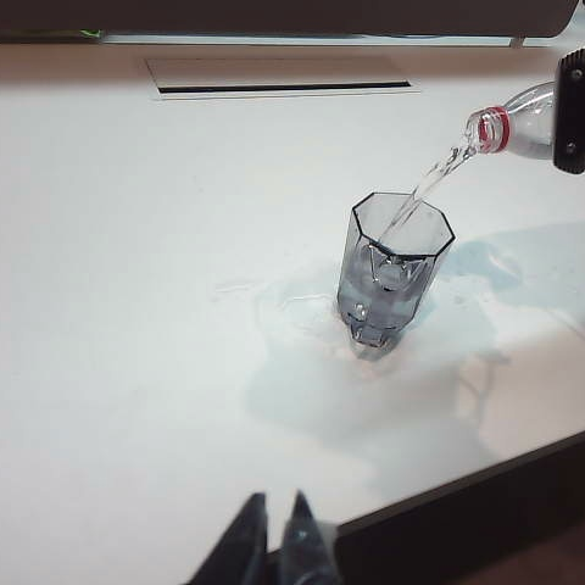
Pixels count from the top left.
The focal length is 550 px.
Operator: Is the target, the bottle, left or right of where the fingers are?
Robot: right
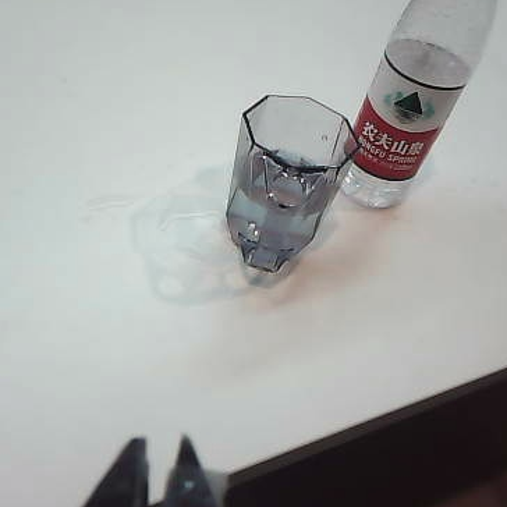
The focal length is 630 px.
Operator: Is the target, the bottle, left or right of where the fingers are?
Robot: right
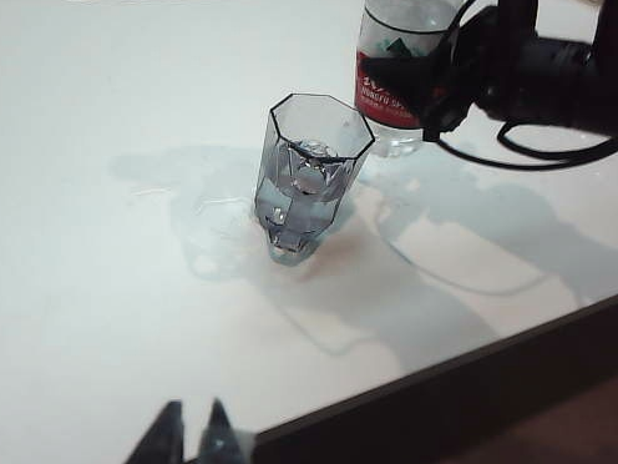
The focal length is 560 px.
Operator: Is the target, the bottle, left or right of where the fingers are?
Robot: right
